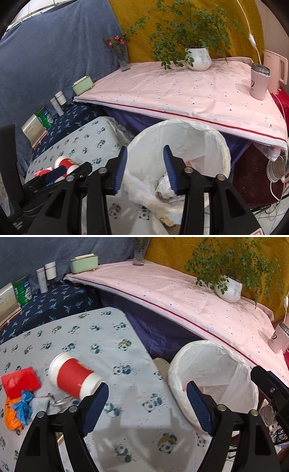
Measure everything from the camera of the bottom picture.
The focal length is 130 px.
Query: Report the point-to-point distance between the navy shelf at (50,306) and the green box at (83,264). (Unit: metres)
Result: About 0.38m.
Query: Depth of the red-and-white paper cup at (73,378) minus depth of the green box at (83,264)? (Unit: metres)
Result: About -0.42m.
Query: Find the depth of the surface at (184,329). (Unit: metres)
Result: About 0.40m.
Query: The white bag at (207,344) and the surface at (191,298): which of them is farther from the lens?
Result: The surface at (191,298).
